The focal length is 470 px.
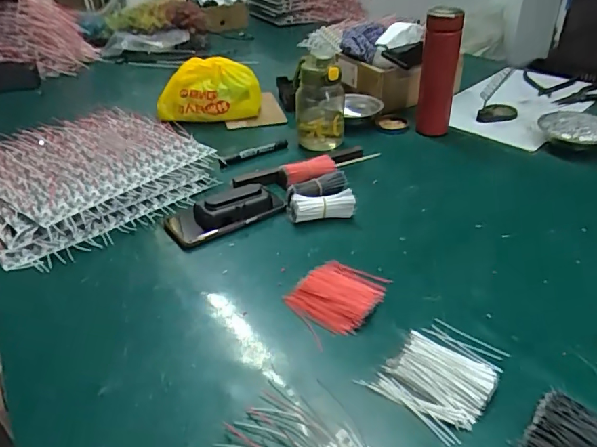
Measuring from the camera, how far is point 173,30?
1266mm

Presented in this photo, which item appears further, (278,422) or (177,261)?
(177,261)

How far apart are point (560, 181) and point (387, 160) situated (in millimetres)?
275

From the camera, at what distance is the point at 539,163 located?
76.3cm

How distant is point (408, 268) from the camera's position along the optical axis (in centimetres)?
59.1

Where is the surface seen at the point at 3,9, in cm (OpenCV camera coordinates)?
(-66.7, -48.6, 108.9)

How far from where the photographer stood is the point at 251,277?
0.586 m

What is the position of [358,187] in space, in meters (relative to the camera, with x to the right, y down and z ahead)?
(0.094, -0.055, 0.729)

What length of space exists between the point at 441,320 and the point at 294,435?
0.204 m

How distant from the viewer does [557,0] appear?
7.045ft

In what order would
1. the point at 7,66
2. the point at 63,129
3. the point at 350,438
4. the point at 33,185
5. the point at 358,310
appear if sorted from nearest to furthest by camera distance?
the point at 350,438, the point at 358,310, the point at 33,185, the point at 63,129, the point at 7,66

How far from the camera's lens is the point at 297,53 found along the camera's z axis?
1.441m

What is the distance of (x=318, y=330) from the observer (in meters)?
0.513

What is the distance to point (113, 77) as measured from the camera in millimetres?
1268

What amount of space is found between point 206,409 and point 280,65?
4.133 feet

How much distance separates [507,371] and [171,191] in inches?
20.36

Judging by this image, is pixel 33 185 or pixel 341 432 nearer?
pixel 341 432

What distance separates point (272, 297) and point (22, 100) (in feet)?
2.889

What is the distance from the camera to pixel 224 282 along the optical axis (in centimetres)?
57.9

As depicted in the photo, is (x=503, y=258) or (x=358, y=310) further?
(x=503, y=258)

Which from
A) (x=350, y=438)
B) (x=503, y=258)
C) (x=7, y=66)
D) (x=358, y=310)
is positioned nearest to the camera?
(x=350, y=438)

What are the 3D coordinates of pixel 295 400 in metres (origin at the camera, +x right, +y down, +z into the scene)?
(-0.002, 0.162, 0.441)

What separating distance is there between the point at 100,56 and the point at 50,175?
69.8 cm
